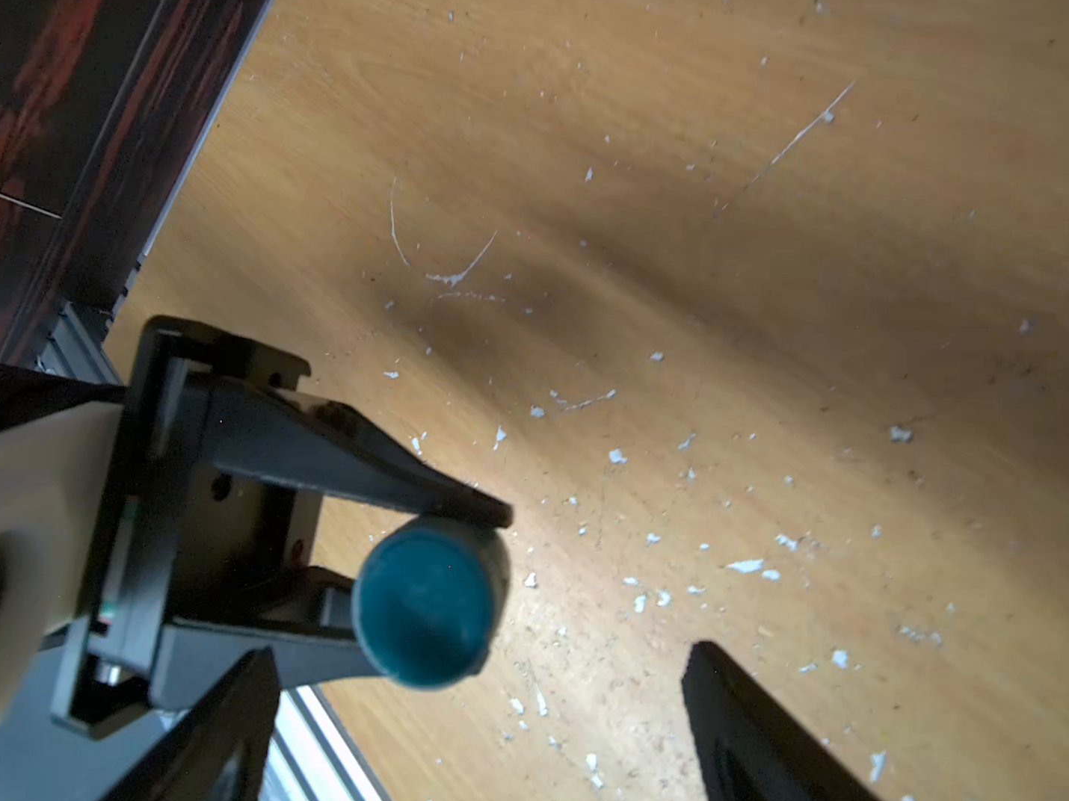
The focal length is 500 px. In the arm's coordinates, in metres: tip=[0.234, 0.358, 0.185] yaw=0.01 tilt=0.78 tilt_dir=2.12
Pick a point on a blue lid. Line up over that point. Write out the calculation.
Blue lid: at (426, 613)
Spot straight below the gripper: (486, 663)
Gap right in the picture ≈ -0.012 m
Gap up in the picture ≈ 0.008 m
Picture right, in the arm's axes = (cos(yaw), sin(yaw)) = (cos(0.01), sin(0.01)) = (1.000, 0.010)
Picture up, in the arm's axes = (-sin(yaw), cos(yaw)) = (-0.010, 1.000)
Move = gap right × picture right + gap up × picture up = -0.012 × (1.000, 0.010) + 0.008 × (-0.010, 1.000) = (-0.012, 0.008) m
New position = tip + move = (0.234, 0.358) + (-0.012, 0.008) = (0.222, 0.366) m
Distance to move = √((-0.012)² + 0.008²) = 0.014 m
Lined up before the move (within 0.02 m)? 0.014 < 0.02, so yes
